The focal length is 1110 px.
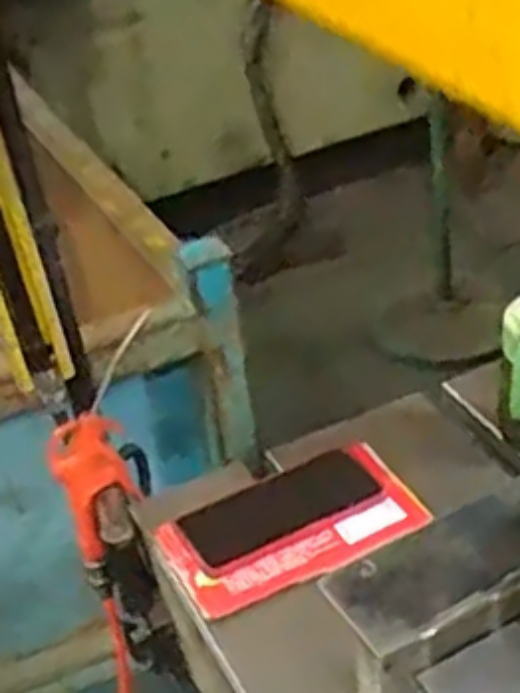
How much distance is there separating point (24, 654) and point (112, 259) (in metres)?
0.504

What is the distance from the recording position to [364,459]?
0.917 metres

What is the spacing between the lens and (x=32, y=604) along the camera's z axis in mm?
1345

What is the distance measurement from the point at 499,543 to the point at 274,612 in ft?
0.739

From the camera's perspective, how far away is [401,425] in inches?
39.02

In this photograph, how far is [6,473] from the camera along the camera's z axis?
123.2cm

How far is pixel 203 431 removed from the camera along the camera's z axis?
1286 mm

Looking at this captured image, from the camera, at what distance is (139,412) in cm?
126.6

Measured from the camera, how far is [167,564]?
852 mm

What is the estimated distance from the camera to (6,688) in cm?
133.6

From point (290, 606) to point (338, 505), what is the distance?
0.100 meters

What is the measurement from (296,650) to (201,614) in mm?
78

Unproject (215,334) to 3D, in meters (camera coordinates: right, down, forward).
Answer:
(-0.048, -0.010, 1.210)

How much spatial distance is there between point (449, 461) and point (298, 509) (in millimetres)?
153

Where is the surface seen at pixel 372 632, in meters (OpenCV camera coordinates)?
(0.064, 0.164, 0.620)

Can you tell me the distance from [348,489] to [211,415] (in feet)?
1.341

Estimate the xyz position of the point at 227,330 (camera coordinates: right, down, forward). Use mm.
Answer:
(-35, -15, 1214)

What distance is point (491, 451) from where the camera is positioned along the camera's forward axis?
3.120 feet
